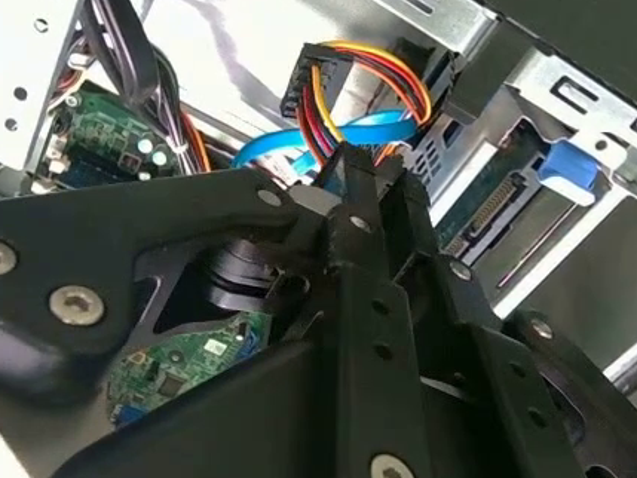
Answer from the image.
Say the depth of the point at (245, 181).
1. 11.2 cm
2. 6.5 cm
1
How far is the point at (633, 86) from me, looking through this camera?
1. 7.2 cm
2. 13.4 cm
2
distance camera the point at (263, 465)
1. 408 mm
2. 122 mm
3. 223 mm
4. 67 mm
4
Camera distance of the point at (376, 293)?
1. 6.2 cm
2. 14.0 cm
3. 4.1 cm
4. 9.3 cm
4
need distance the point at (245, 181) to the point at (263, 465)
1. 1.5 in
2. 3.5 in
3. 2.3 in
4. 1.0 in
3
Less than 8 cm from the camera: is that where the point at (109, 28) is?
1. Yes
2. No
2
